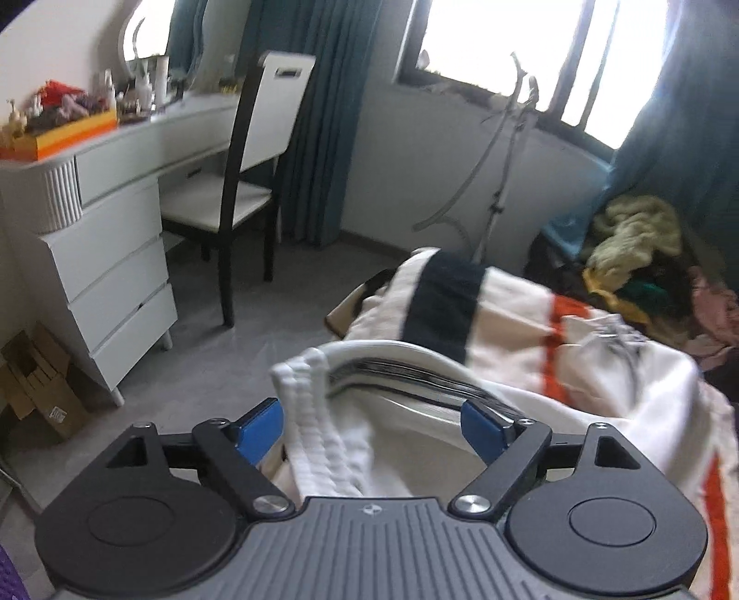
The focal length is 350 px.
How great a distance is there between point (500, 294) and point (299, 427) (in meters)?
0.358

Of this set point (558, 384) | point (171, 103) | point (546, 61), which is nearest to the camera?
point (558, 384)

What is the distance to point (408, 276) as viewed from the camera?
1.510 feet

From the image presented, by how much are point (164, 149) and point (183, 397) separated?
75.3 cm

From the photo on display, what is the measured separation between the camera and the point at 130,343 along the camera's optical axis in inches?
33.72

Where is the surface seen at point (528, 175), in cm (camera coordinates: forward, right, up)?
(133.9, 69.7, 66.1)

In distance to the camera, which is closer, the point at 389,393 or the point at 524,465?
the point at 524,465

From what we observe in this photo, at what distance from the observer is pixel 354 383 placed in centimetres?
26.7

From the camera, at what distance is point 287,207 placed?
5.368 ft

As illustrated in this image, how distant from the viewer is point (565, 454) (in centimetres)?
8.3

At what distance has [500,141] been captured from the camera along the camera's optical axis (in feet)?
4.193

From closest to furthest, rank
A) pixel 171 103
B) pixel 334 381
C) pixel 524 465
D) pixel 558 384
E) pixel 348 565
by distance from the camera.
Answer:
pixel 348 565, pixel 524 465, pixel 334 381, pixel 558 384, pixel 171 103

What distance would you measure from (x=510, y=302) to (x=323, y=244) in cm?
138.8

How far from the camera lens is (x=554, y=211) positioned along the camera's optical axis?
54.21 inches

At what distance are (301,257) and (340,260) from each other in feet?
0.640

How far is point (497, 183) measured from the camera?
141.4 centimetres

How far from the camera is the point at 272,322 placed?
1301 millimetres

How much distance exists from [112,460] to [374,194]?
1709 mm

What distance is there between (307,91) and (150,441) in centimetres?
164.0

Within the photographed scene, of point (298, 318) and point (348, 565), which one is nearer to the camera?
point (348, 565)

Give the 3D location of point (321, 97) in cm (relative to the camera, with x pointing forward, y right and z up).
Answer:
(128.6, -23.0, 100.1)

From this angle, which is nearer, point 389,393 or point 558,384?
point 389,393

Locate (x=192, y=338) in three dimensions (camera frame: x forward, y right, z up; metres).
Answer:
(1.151, -0.668, -0.060)
